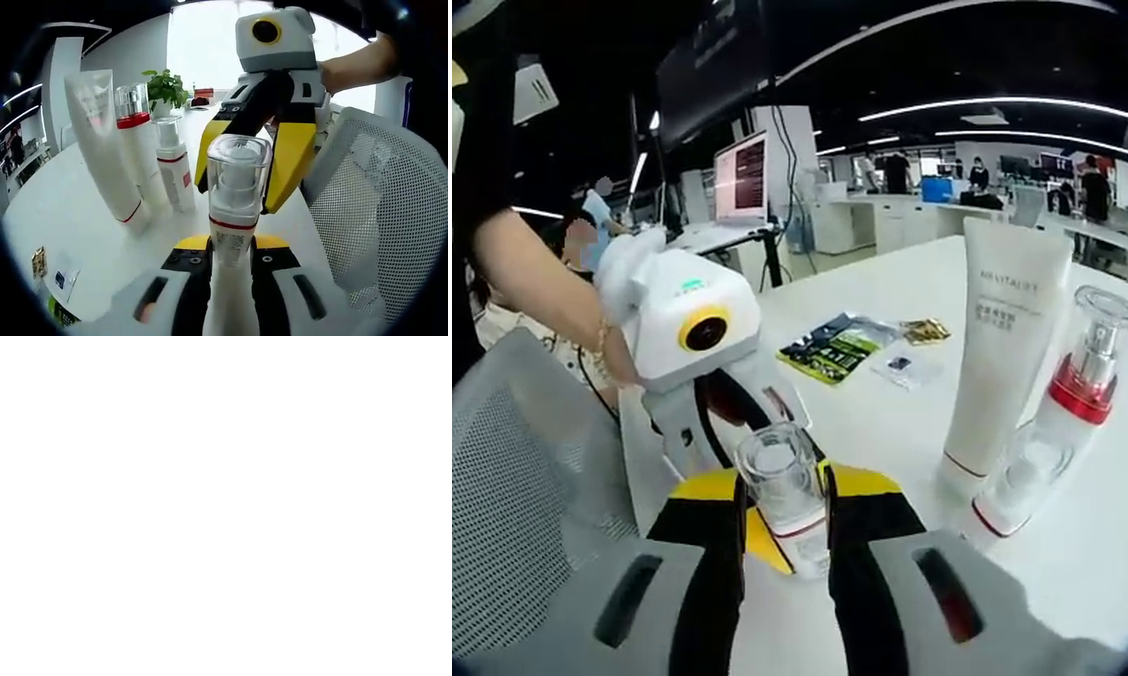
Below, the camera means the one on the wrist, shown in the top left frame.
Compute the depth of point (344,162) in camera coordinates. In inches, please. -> I'd say 6.8 inches.
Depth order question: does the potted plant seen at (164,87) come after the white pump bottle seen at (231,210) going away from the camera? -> yes
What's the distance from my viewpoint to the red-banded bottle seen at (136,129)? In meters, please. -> It's about 0.136 meters away.
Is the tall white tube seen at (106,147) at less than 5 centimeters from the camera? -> no
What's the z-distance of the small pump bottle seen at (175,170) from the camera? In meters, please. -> It's roughly 0.147 meters from the lens.
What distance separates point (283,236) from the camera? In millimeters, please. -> 154 millimeters or so.
